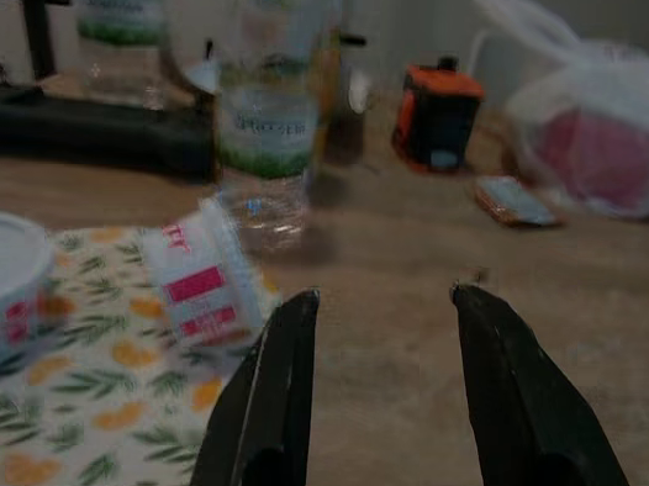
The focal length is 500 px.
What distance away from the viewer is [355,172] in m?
0.398

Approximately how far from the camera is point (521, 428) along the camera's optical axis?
2.72 inches

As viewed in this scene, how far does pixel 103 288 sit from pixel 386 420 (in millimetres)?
145

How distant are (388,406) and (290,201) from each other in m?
0.125

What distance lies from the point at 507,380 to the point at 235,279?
13.1 centimetres

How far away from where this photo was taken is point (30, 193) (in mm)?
304

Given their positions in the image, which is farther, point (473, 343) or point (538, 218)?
point (538, 218)

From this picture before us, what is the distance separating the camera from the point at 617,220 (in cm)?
39.6

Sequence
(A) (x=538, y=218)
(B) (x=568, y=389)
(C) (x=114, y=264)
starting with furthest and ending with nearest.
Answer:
(A) (x=538, y=218)
(C) (x=114, y=264)
(B) (x=568, y=389)

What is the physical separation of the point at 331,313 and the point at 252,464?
19.0cm

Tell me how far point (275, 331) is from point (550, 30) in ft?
1.526

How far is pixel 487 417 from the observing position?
84 millimetres

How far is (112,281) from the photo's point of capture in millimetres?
243

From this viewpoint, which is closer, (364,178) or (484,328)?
(484,328)

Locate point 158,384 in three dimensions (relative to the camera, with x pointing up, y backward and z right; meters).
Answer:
(-0.056, -0.199, -0.066)

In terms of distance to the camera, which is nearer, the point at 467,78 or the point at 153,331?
the point at 153,331

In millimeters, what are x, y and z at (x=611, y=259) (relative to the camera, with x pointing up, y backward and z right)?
(-12, -340, 204)

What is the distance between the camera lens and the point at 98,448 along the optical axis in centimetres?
17.3

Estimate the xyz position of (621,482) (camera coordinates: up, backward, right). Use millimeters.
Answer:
(-30, -61, 37)

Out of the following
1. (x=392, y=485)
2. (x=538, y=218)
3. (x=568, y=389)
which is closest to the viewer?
(x=568, y=389)

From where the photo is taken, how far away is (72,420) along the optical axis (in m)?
0.180

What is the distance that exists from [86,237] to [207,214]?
105 millimetres

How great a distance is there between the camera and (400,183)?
0.393 meters
